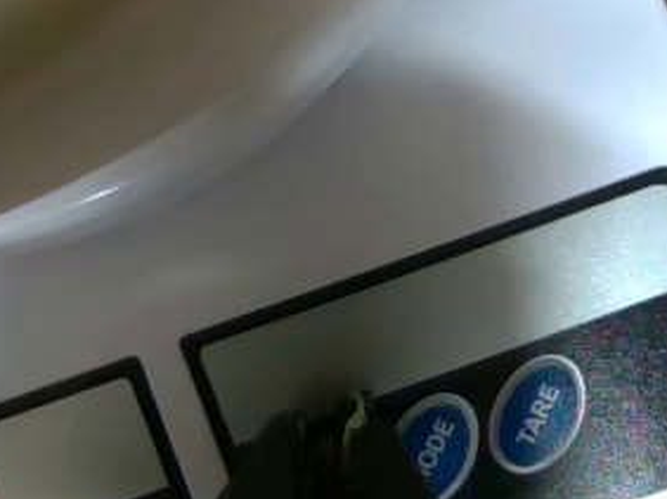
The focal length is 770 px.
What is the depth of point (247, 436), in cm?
9.7
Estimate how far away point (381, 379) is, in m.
0.097
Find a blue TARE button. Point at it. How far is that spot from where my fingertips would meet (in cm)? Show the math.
Where the fingertips would meet: at (327, 465), depth ≈ 9.5 cm
Blue TARE button: at (540, 403), depth ≈ 9.7 cm
Ahead = object depth − fingertip depth = 9.7 − 9.5 = 0.2 cm
Right of the fingertips ≈ 2.7 cm
Down from the fingertips ≈ -0.7 cm
Total distance = √(ahead² + right² + down²) = √(0.2² + 2.7² + (-0.7)²) = 2.8 cm
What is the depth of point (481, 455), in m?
0.097
